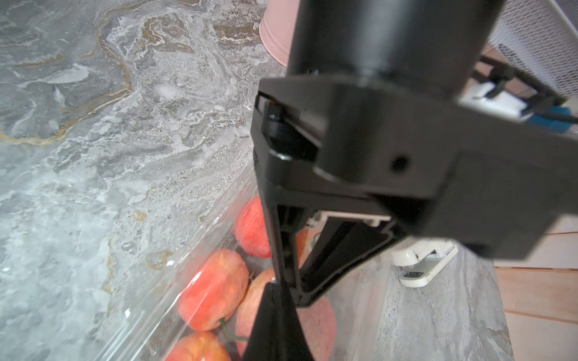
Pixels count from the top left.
**Depth estimate for pixel column 154, row 185, please. In centimetres, please. Leave out the unit.**
16.6

**Would you say pixel column 162, row 196 sits under 30 cm away from the camera? Reply YES or NO.**
YES

**Report the depth value at pixel column 46, row 236. In centimetres, please. Leave out the unit.**
13.0

**Can you estimate how far pixel column 60, row 178 is from pixel column 46, row 236, in centimetres? Leave out the unit.**
3.7

**Guess how far pixel column 178, row 20 is from the lens. In centimetres, please. Leave out the unit.**
22.6

**Could you estimate how far pixel column 251, row 40 is from the camera, in centimetres? Leave out the unit.**
26.7

**Any idea how far pixel column 178, row 20 is from pixel column 205, row 63, in centimetres? Leave out the unit.**
5.5

